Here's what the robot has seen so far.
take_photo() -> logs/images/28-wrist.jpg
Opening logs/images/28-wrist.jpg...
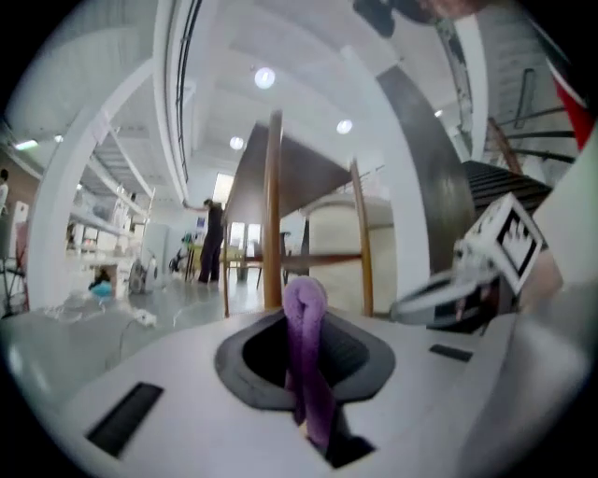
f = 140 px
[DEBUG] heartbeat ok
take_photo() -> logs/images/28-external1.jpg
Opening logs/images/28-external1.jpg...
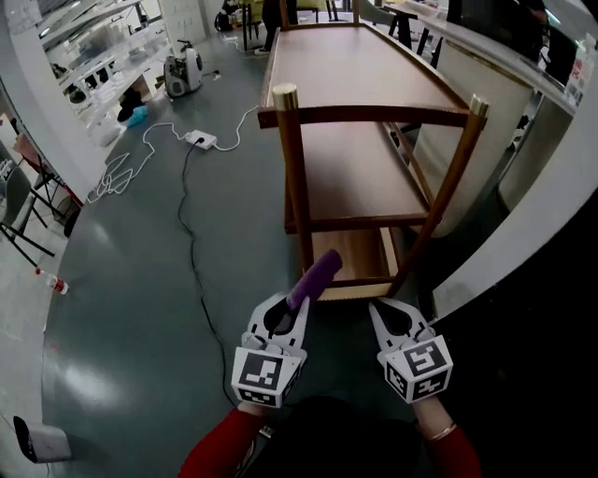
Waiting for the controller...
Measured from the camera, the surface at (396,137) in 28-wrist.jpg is 0.38 m away.
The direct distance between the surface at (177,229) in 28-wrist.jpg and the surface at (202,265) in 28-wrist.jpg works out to 3.22 m.
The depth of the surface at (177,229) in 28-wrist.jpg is 3.89 m.
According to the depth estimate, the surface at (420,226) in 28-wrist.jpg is 0.33 m from the camera.
